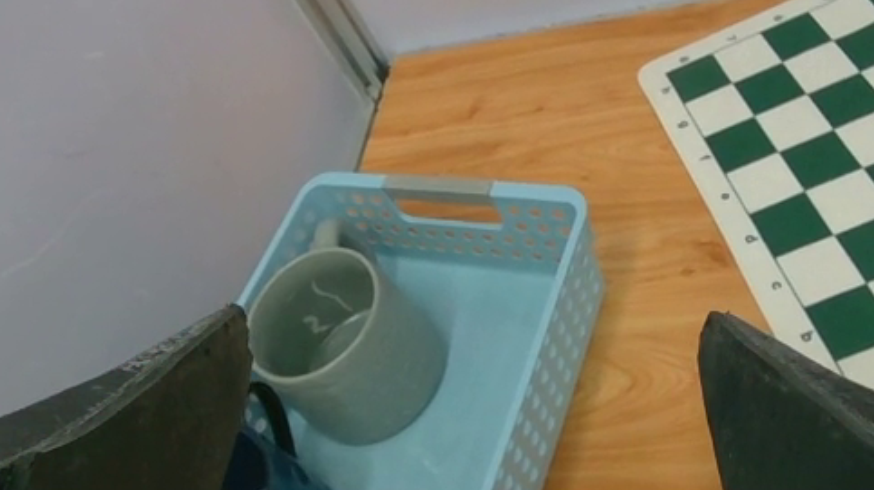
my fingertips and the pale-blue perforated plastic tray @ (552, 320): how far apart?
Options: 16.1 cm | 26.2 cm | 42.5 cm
26.2 cm
